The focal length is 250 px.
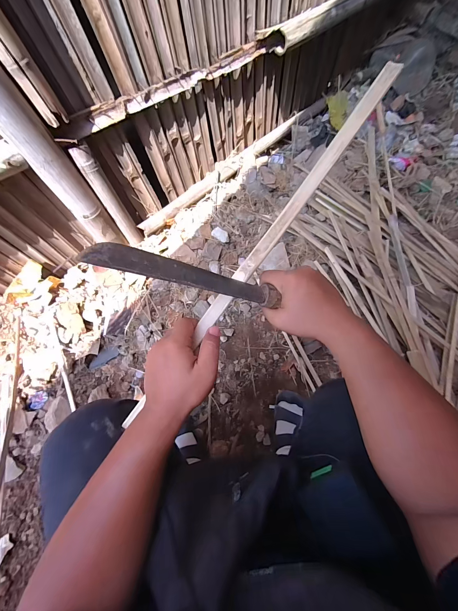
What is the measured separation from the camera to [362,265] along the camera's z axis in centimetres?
80.1

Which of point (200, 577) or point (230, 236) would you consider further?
point (230, 236)

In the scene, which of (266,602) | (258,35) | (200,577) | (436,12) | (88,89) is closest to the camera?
(200,577)

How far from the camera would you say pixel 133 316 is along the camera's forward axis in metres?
0.800

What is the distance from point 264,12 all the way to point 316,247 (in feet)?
2.142

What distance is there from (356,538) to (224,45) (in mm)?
1035

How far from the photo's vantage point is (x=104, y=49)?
53.0cm

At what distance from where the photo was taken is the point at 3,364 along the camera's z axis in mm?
728

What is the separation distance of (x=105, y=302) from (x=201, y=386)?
2.077ft

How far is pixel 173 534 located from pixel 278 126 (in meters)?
1.247

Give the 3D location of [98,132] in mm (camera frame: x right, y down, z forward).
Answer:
(-314, -417, 614)

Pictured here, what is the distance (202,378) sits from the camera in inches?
11.99

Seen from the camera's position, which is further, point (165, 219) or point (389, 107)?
point (389, 107)

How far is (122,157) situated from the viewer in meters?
0.691

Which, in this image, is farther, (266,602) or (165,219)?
(165,219)

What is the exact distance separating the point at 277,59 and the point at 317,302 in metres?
0.919

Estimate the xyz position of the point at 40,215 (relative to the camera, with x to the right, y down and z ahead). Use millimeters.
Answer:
(-508, -242, 686)

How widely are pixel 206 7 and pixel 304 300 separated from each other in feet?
2.468

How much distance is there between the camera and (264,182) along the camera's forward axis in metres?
0.965

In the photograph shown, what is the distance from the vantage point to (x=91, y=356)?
0.769 m

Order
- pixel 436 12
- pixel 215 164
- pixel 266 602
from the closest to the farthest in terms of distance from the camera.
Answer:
1. pixel 266 602
2. pixel 215 164
3. pixel 436 12

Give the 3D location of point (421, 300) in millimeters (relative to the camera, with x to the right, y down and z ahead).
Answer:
(558, -15, 738)

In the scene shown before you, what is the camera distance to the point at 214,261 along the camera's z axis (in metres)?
0.858
